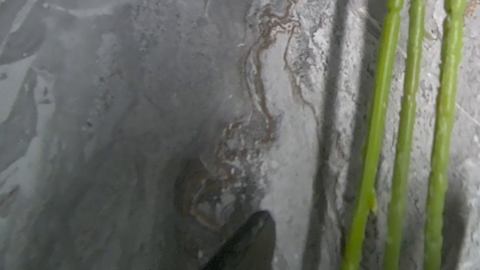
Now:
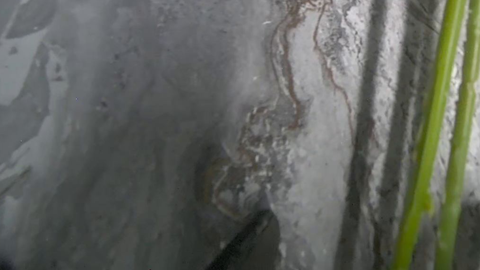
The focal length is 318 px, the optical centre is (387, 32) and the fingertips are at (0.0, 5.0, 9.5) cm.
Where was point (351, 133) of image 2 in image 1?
[318, 144]
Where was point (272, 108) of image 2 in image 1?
[246, 123]
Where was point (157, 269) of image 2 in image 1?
out of view
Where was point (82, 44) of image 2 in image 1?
[69, 68]
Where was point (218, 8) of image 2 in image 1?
[196, 32]
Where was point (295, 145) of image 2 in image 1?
[268, 157]
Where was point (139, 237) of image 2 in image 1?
[121, 249]
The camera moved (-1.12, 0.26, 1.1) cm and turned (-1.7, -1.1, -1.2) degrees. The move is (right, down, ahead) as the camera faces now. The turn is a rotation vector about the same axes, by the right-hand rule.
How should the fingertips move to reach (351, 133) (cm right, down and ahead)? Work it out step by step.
Same point in image 1: (318, 144)
Lens distortion: small
Without the rotation = (318, 144) rotated by (1.7, 1.1, 1.2) degrees = (323, 132)
Parallax in x = 323 − 351 = -28 px
Pixels from centre = 323 − 387 = -64 px
Depth = (focal length × move right − pixels from centre × move ahead) ÷ parallax = (318 × (-1.12) − (-64) × 1.1) ÷ (-28) = (-356.16 − (-70.4)) ÷ (-28) = -285.76 ÷ (-28) = 10.2 cm
Right of the camera ≈ -1.2 cm
Down from the camera ≈ 3.0 cm
Offset = (right, down, depth) − fingertips = (-1.2, 3.0, 10.2) − (0.0, 5.0, 9.5) = (-1.2, -2.0, 0.7) cm
Between the fingers? no
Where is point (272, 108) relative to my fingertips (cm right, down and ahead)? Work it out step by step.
Same point in image 1: (246, 123)
Lens distortion: small
Without the rotation = (246, 123) rotated by (1.7, 1.1, 1.2) degrees = (253, 109)
Parallax in x = 253 − 272 = -19 px
Pixels from centre = 253 − 387 = -134 px
Depth = (focal length × move right − pixels from centre × move ahead) ÷ parallax = (318 × (-1.12) − (-134) × 1.1) ÷ (-19) = (-356.16 − (-147.4)) ÷ (-19) = -208.76 ÷ (-19) = 11.0 cm
Right of the camera = (x − centre x) × depth ÷ focal length = (272 − 387) × 11.0 ÷ 318 = -4.0 cm
Down from the camera = (y − centre y) × depth ÷ focal length = (108 − 32) × 11.0 ÷ 318 = 2.6 cm
Offset = (right, down, depth) − fingertips = (-4.0, 2.6, 11.0) − (0.0, 5.0, 9.5) = (-4.0, -2.4, 1.5) cm
Between the fingers? no
